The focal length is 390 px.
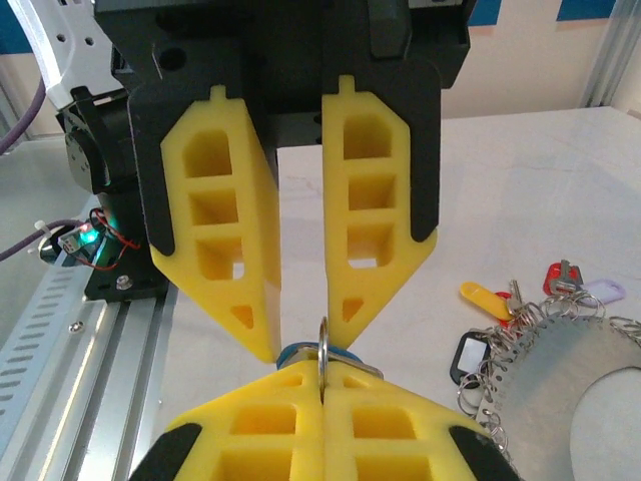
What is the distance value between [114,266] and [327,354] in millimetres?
334

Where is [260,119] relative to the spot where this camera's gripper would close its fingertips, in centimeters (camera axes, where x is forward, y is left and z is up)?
(1.7, 1.8, 6.8)

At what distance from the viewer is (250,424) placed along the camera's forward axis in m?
0.073

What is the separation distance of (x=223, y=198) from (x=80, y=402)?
0.252 metres

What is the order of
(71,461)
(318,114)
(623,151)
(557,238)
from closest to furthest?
(318,114) → (71,461) → (557,238) → (623,151)

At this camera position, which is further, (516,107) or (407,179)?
(516,107)

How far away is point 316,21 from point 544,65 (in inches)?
30.45

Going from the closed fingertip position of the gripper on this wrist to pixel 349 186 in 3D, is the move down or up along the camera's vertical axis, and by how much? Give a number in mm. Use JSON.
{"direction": "up", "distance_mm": 46}

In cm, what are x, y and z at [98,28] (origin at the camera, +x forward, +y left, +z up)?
(29.8, 16.8, 16.2)

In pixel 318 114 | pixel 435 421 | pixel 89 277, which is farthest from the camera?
pixel 89 277

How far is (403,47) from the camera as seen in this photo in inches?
3.51

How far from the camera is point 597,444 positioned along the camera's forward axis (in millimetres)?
234

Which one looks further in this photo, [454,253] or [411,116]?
[454,253]

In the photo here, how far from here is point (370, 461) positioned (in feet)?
0.192

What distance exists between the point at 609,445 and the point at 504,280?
0.473ft

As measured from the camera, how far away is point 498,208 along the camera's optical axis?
1.442 feet

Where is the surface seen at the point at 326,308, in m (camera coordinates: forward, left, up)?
(0.327, -0.006, -0.056)

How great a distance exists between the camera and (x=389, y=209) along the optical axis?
0.300ft

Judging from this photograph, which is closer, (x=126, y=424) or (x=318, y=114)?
(x=318, y=114)

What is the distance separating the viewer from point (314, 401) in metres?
0.072

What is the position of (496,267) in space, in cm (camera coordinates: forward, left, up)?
(36.3, -16.4, -2.4)

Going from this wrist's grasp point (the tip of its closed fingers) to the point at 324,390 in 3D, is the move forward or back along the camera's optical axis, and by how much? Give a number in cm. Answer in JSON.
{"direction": "back", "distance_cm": 1.8}

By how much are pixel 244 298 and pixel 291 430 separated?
32mm

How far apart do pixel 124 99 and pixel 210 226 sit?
28.9 cm

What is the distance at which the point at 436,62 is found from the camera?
0.116m

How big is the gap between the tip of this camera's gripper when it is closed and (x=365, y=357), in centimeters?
20.4

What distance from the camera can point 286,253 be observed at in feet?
1.269
